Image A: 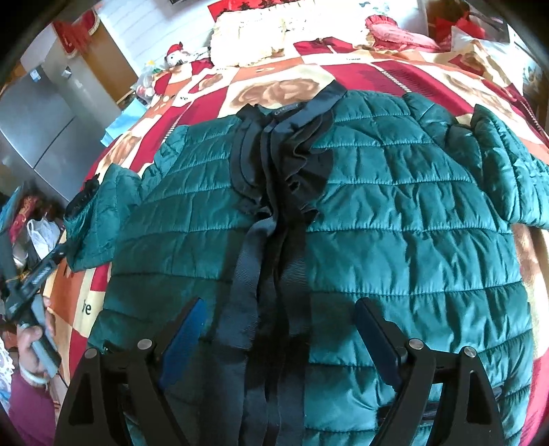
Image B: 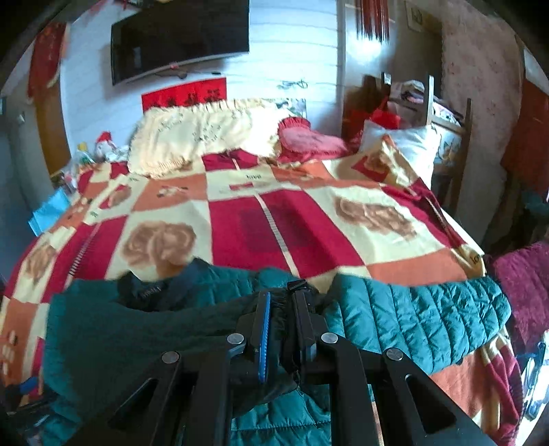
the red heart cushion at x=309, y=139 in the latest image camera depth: 85.7 centimetres
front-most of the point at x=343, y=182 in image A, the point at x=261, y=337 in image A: the point at x=261, y=337 in image A
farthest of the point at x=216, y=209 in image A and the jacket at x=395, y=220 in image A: the point at x=216, y=209 in image A
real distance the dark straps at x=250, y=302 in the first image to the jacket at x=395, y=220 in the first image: 12.4 centimetres
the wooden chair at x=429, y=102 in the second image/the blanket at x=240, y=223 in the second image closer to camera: the blanket
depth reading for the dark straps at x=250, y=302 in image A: 13.9 centimetres
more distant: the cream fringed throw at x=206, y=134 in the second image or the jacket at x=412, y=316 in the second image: the cream fringed throw
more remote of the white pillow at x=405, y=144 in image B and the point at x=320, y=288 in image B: the white pillow at x=405, y=144 in image B
